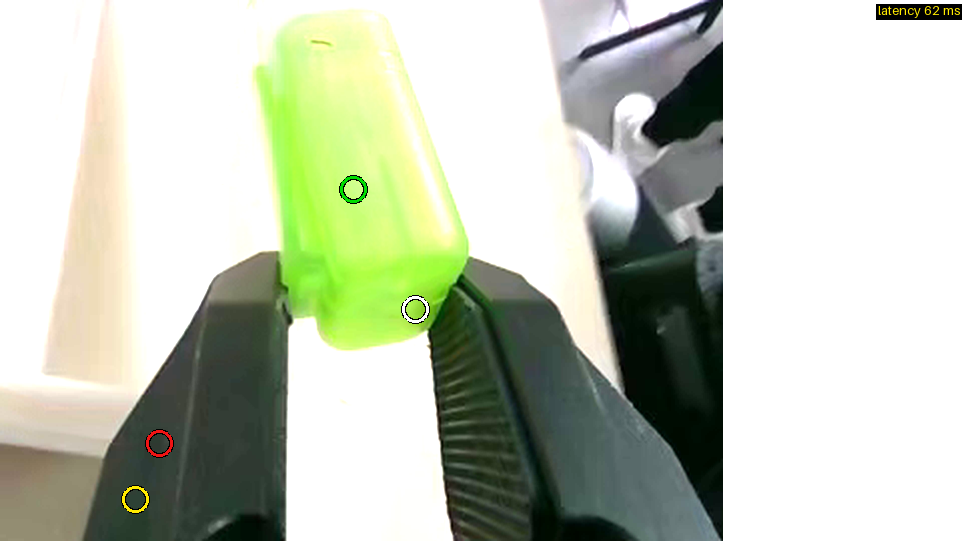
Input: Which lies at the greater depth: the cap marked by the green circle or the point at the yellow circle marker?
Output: cap marked by the green circle
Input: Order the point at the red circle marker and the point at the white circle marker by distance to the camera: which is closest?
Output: point at the red circle marker
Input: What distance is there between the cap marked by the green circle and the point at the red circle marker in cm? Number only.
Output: 3.6
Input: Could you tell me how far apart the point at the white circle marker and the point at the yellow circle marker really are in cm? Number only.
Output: 4.0
